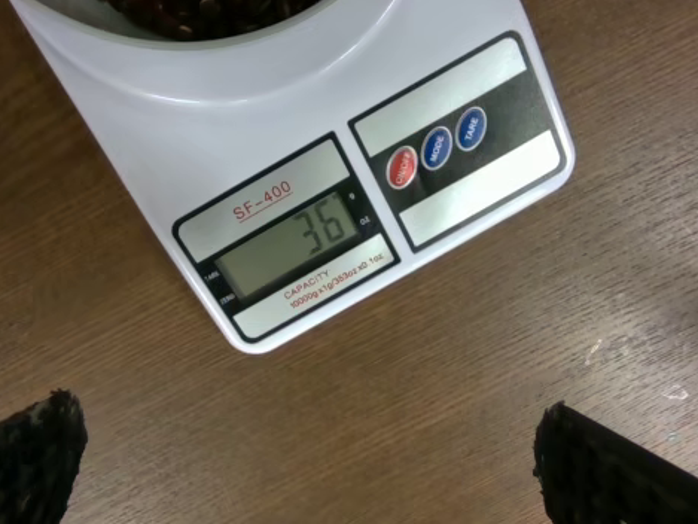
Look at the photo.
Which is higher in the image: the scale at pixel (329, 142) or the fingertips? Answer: The scale at pixel (329, 142).
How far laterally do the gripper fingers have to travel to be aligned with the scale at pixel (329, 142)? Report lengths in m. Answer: 0.004 m to the right.
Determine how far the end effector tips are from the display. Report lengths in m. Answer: About 0.095 m.
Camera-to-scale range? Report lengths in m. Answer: About 0.172 m.
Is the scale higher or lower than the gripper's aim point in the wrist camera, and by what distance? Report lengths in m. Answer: 0.033 m up.
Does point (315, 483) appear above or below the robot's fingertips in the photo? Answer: Below.
